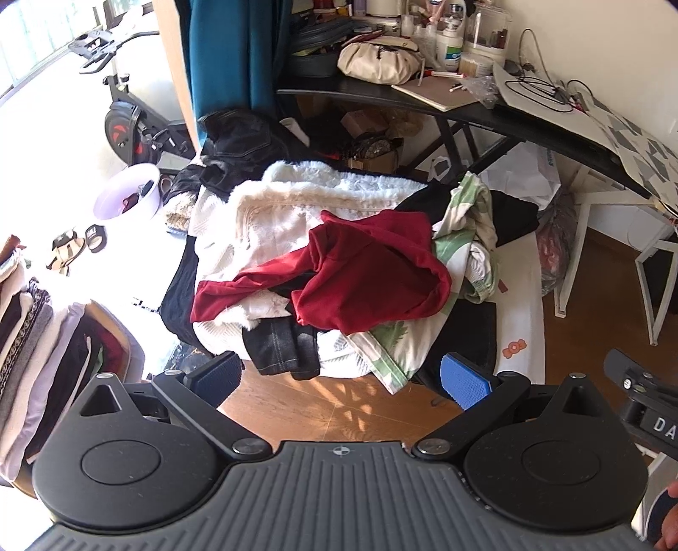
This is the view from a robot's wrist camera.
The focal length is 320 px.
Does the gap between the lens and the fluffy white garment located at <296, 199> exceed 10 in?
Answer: yes
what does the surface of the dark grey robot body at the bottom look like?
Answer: it has a row of raised ridges running along it.
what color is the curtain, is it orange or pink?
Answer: blue
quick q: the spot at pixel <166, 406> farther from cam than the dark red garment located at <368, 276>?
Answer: no
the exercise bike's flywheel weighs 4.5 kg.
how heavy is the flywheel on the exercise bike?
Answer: the flywheel weighs 4.5 kg.
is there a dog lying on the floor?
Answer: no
